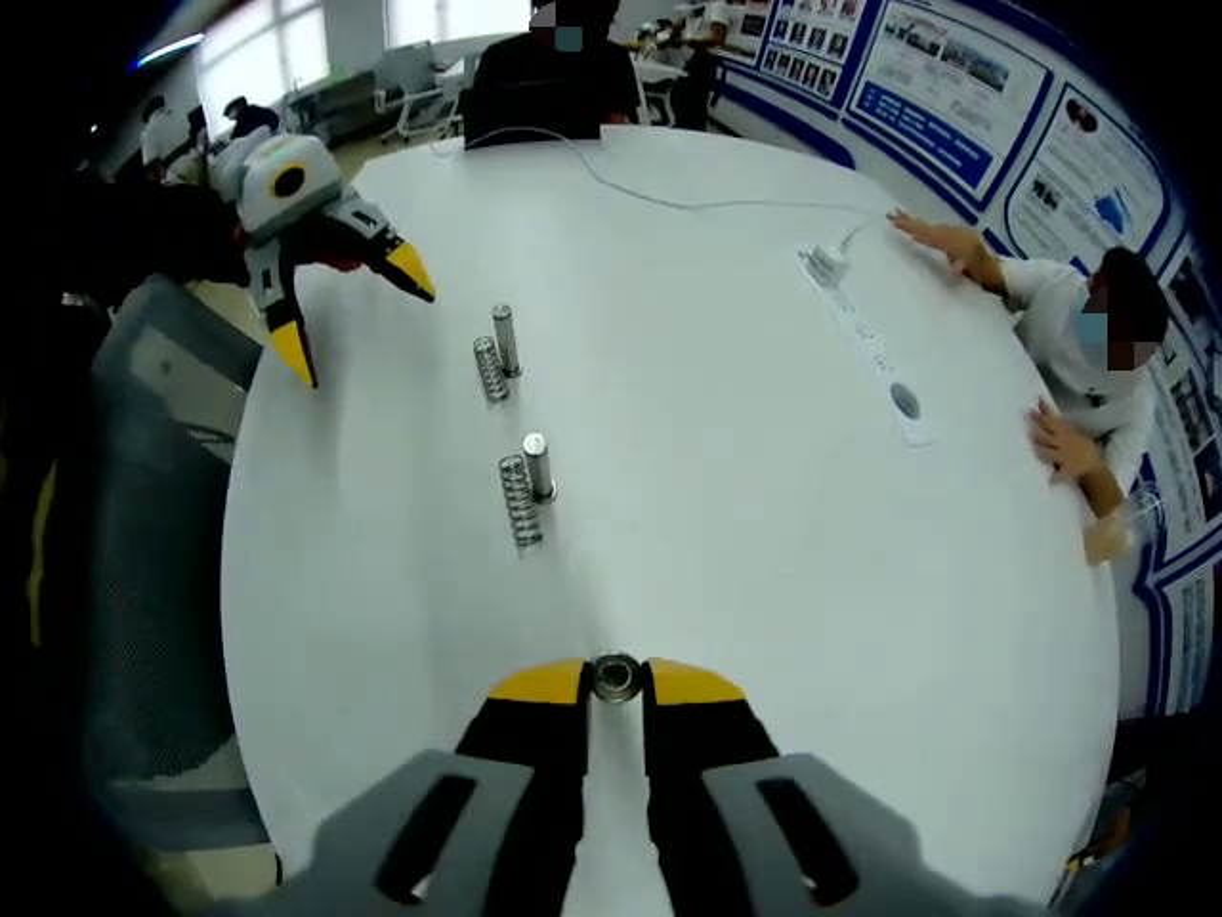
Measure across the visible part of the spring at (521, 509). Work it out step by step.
True span ~ 5.3 cm
Endpoints: (508, 455), (530, 542)
Span in the image = sqrt((530 - 508)**2 + (542 - 455)**2) = 90 px
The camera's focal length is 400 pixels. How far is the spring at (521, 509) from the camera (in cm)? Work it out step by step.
Distance from the camera = focal length * true span / span in the image = 400 * 5.3 / 90 = 23.6 cm
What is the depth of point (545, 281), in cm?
31.5
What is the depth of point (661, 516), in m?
0.236
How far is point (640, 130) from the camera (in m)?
0.547
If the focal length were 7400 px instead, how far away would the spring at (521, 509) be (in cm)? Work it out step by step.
Distance from the camera = focal length * true span / span in the image = 7400 * 5.3 / 90 = 435.8 cm
